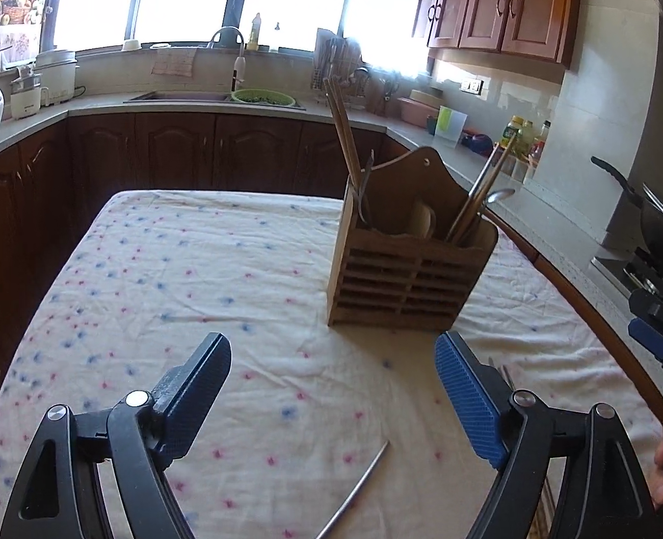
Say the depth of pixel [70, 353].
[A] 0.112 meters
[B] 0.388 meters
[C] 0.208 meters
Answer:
[C] 0.208 meters
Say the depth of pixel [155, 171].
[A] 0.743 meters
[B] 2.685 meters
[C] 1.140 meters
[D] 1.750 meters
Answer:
[C] 1.140 meters
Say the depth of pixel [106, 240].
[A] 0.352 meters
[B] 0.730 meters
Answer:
[A] 0.352 meters
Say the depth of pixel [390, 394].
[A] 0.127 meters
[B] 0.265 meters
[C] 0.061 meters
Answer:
[B] 0.265 meters
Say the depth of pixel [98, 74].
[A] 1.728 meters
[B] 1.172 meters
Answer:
[B] 1.172 meters
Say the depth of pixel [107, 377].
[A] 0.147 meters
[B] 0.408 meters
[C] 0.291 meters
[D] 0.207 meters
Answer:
[D] 0.207 meters
